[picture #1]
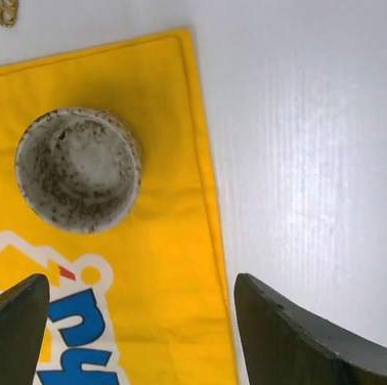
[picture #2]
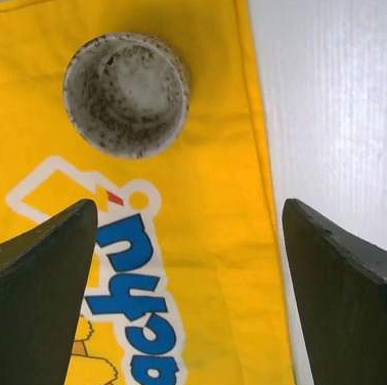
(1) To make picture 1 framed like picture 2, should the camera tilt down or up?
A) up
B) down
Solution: B
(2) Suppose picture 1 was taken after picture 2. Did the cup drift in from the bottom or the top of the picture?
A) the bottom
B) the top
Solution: B
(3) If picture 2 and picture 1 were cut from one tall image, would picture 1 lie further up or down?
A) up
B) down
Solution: A
